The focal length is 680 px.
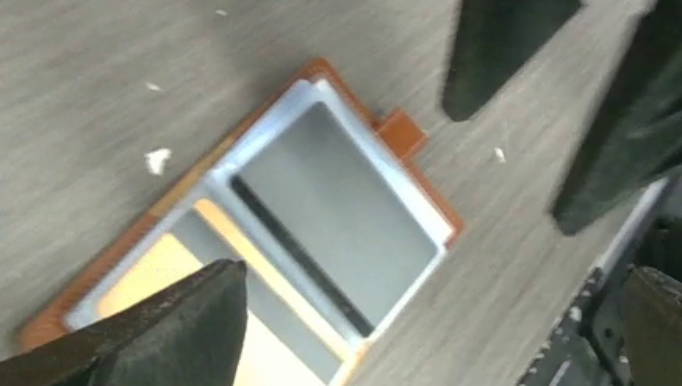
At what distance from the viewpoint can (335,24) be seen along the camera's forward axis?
313mm

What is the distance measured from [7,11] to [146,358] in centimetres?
17.6

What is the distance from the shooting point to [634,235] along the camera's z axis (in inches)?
16.54

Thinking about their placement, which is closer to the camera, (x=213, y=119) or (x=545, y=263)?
(x=213, y=119)

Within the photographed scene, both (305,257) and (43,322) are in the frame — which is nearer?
(43,322)

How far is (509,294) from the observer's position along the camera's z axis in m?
0.348

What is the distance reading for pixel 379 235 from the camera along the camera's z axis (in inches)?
11.26

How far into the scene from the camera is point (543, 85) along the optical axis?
0.394 meters

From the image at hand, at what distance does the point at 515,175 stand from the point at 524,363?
0.101 m

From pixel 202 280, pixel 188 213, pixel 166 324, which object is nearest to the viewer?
pixel 166 324

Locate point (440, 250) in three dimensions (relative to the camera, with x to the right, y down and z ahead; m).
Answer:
(0.045, 0.026, 0.302)

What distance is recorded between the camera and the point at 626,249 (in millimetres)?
412

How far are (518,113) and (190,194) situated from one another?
20.5 cm

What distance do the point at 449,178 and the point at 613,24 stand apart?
0.692ft

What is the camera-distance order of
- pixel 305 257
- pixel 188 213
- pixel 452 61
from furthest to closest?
pixel 305 257, pixel 188 213, pixel 452 61

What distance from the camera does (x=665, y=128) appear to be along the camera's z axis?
0.170 metres

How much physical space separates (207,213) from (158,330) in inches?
5.63

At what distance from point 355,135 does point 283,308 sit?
7.8 cm

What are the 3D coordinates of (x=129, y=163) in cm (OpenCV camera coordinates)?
(-7.3, -1.0, 25.1)

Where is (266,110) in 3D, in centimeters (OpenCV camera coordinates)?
(-2.8, -3.3, 27.5)

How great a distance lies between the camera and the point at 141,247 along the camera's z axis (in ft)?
0.772

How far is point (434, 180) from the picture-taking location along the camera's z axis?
1.086ft

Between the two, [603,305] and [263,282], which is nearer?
[263,282]
